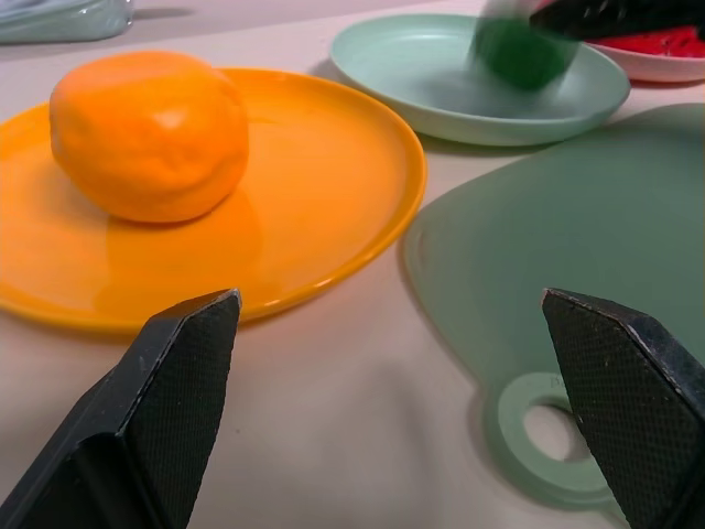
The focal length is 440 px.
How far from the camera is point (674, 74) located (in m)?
0.320

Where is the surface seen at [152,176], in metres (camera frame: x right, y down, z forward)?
(-0.074, -0.033, 0.161)

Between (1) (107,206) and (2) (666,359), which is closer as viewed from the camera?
(2) (666,359)

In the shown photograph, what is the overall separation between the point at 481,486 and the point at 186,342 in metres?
0.088

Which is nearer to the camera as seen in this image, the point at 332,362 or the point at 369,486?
the point at 369,486

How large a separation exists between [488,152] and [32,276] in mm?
220

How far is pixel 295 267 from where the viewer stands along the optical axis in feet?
0.542

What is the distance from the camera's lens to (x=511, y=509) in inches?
4.38

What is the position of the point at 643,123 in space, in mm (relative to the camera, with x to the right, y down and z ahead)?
(186, -91, 274)

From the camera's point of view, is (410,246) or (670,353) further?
(410,246)

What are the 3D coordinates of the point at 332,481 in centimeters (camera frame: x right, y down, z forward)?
(-0.5, 5.7, 11.5)

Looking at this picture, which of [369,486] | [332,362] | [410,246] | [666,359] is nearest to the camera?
[666,359]

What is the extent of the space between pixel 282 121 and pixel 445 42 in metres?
0.183

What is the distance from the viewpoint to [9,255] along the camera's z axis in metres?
0.158

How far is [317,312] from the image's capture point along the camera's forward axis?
0.512 feet

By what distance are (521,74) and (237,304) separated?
0.251 meters

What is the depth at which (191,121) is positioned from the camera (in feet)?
0.516

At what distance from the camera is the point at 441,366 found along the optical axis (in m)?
0.141

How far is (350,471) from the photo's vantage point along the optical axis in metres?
0.117

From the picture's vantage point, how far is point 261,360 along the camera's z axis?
5.54 inches

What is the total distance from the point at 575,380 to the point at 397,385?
0.196 feet

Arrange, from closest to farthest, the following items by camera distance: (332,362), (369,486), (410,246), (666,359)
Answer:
(666,359)
(369,486)
(332,362)
(410,246)

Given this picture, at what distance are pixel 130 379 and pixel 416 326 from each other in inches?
4.13
